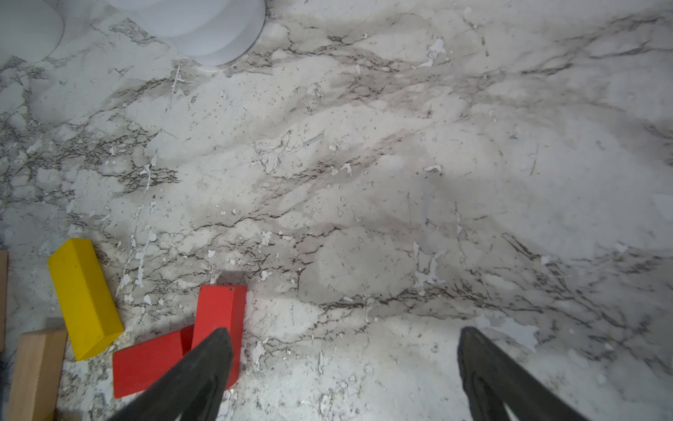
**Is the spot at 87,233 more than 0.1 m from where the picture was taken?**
Yes

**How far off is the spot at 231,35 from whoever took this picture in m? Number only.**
0.198

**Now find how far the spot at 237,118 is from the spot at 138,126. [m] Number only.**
0.110

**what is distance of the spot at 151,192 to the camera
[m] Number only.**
0.213

